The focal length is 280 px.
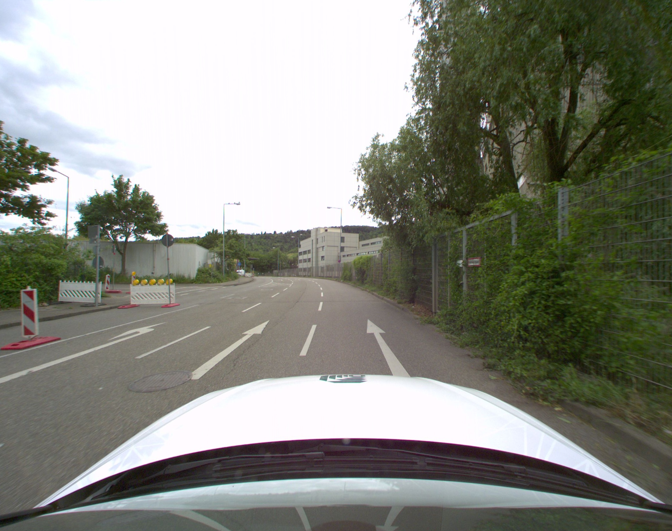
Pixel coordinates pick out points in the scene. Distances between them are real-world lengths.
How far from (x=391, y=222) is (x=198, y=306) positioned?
9.62 m

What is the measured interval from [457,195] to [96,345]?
35.5 ft

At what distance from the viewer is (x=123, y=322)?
29.1ft

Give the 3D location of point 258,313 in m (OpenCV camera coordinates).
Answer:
(-2.86, 1.76, 10.36)

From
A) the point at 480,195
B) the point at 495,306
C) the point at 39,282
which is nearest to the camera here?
the point at 495,306

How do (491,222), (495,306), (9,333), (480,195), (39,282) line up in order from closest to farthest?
1. (495,306)
2. (491,222)
3. (9,333)
4. (480,195)
5. (39,282)

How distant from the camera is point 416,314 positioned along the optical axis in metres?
9.25

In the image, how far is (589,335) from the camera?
359 cm

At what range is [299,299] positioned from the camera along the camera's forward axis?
1546 cm

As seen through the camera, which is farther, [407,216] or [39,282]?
[39,282]

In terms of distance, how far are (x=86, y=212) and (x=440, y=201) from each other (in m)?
33.9

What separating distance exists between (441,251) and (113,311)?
13.4 meters

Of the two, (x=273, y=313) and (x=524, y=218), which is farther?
(x=273, y=313)

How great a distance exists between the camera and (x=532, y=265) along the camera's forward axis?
13.6 feet

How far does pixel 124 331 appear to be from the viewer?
7600mm

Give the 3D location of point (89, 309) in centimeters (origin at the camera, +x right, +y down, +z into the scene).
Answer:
(-1042, 182, 1192)

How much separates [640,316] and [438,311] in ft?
16.2

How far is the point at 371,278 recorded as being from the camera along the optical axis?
72.2ft

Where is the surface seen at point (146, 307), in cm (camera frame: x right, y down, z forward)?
(-869, 193, 1293)

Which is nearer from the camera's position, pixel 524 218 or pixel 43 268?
pixel 524 218

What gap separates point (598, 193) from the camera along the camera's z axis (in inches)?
133

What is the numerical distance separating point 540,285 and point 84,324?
11.9m

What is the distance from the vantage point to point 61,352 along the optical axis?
214 inches
